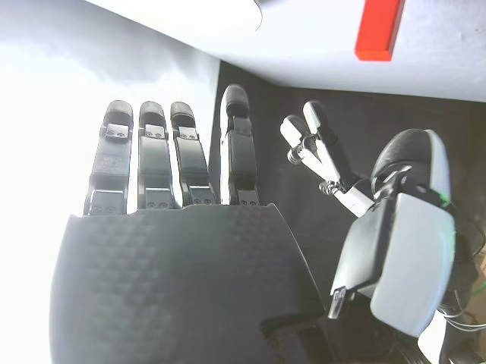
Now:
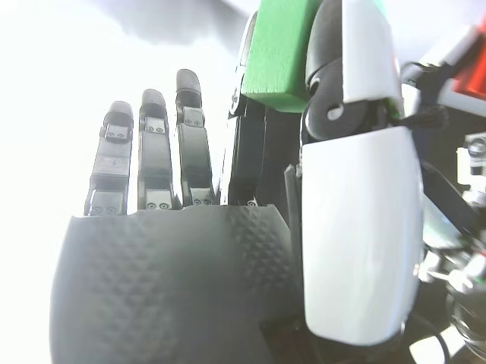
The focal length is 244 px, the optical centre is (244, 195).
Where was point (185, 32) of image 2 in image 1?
[152, 71]
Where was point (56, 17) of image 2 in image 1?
[49, 74]
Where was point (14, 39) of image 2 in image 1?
[18, 96]
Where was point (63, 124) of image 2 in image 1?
[62, 158]
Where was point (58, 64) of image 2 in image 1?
[54, 110]
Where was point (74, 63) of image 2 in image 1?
[66, 108]
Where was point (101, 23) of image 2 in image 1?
[84, 75]
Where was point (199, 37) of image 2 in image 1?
[164, 74]
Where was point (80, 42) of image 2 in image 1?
[69, 91]
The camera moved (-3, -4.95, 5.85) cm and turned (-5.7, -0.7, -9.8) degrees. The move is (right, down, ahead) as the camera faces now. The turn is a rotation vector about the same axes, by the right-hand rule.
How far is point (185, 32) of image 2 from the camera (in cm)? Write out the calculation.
Same point in image 1: (152, 71)
Lens distortion: too large to triangulate
Depth by eye ≈ 34.4 cm
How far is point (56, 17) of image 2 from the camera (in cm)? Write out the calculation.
Same point in image 1: (49, 74)
Lens distortion: too large to triangulate
Depth by eye ≈ 25.1 cm
